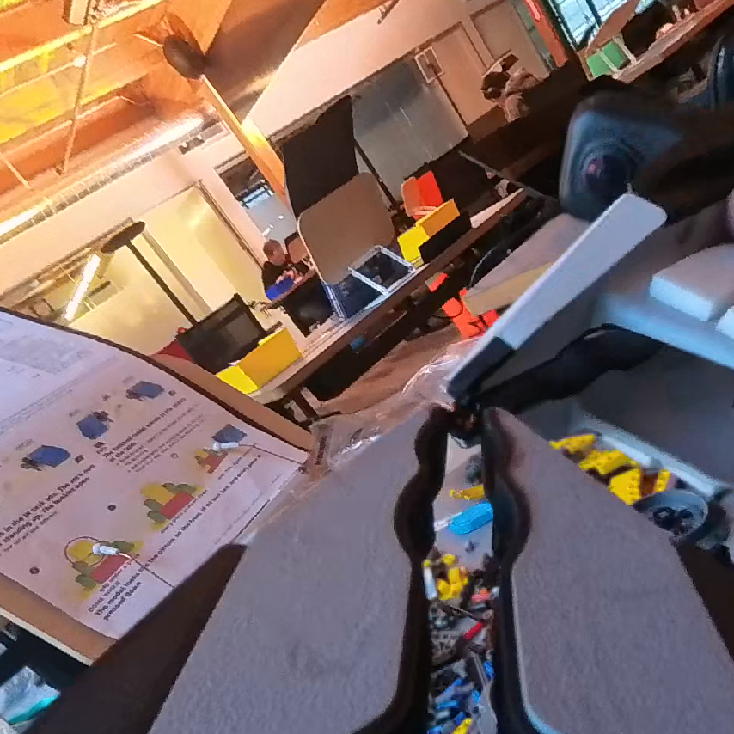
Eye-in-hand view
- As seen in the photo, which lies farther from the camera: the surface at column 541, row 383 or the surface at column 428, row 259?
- the surface at column 428, row 259
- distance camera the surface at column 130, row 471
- roughly 26.5 inches
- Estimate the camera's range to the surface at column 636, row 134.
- roughly 9.7 inches
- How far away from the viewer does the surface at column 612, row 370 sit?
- roughly 7.0 inches
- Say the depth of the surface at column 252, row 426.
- roughly 30.3 inches
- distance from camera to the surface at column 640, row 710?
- roughly 2.5 inches
